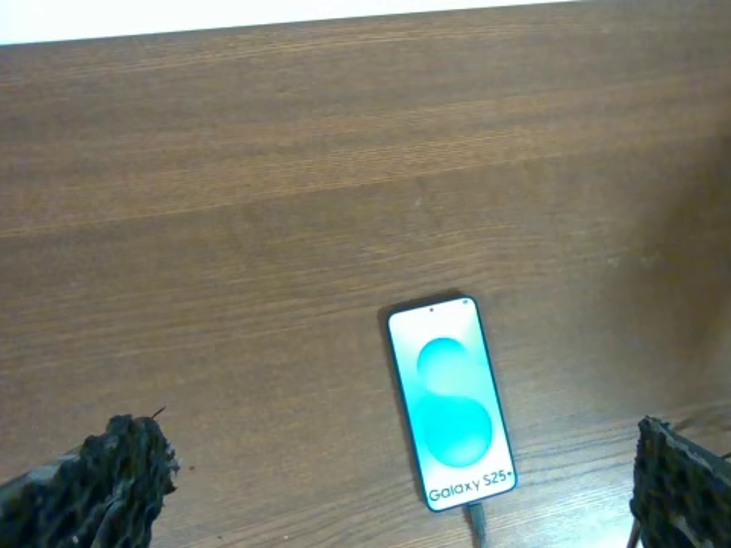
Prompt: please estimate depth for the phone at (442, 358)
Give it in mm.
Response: Roughly 392 millimetres from the viewpoint.

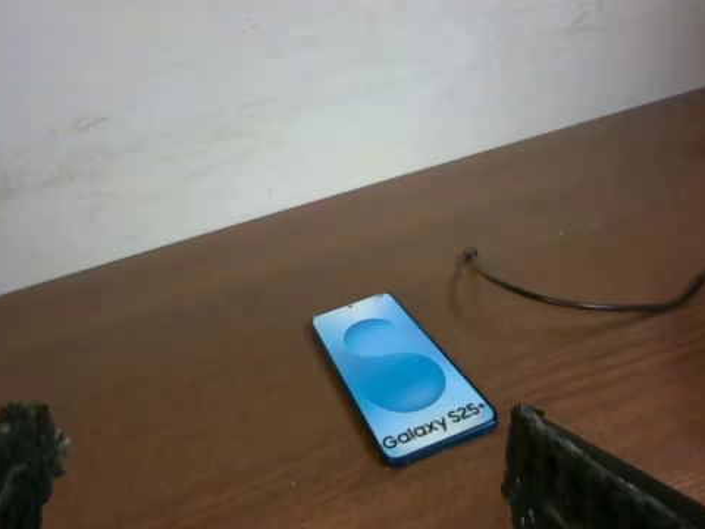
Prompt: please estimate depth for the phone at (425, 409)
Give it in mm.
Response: Roughly 301 millimetres from the viewpoint.

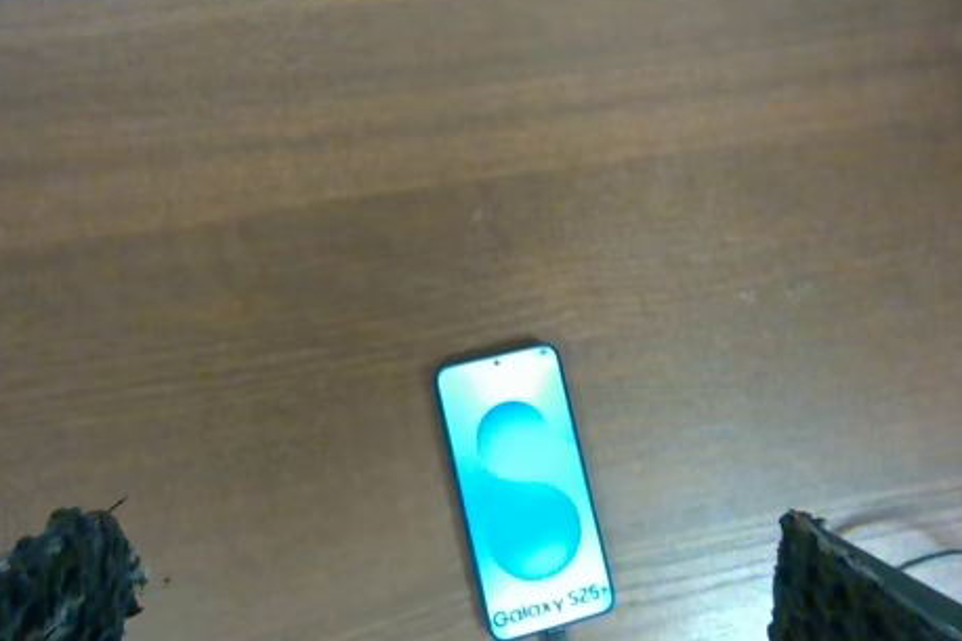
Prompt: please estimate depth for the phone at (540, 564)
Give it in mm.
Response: Roughly 386 millimetres from the viewpoint.

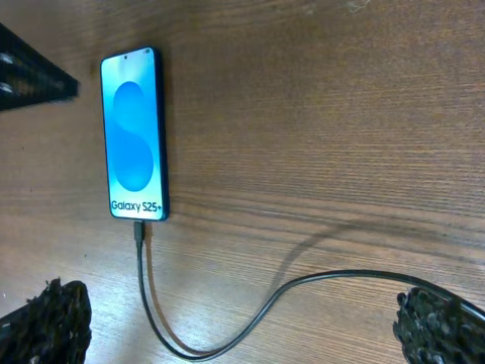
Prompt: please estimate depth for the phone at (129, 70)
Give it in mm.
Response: Roughly 303 millimetres from the viewpoint.

